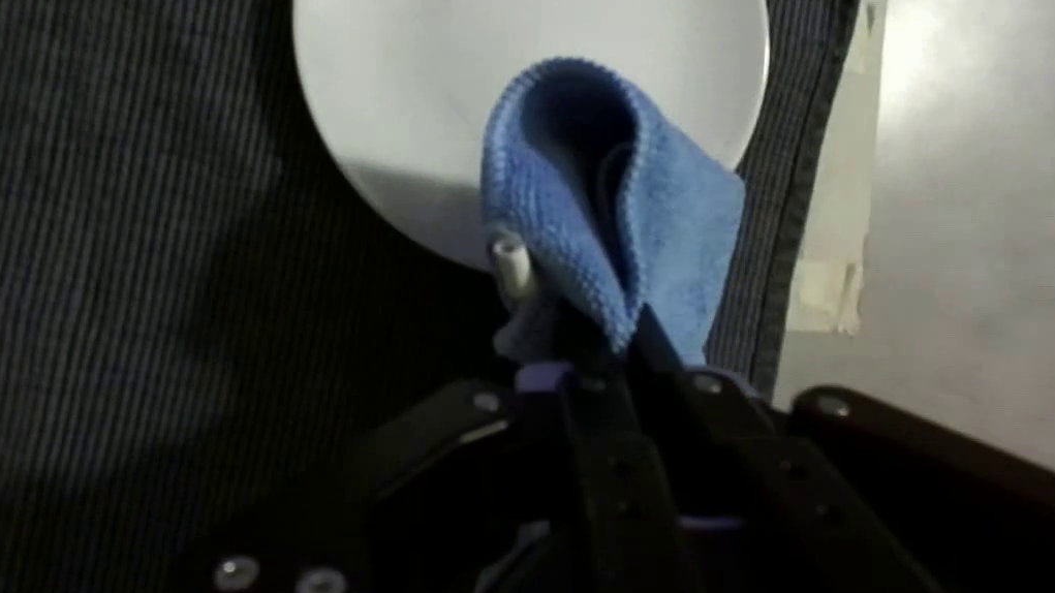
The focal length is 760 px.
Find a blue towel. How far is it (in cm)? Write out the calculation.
Position in the image: (606, 190)
Edges: (610, 348), (614, 73)
Apparent span = sqrt((614 - 610)^2 + (348 - 73)^2) = 275 px
True span ≈ 5.3 cm
Depth = focal length * true span / apparent span = 760 * 5.3 / 275 = 14.6 cm
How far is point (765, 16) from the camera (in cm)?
22.0
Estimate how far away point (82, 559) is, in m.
0.20
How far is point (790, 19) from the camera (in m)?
0.24
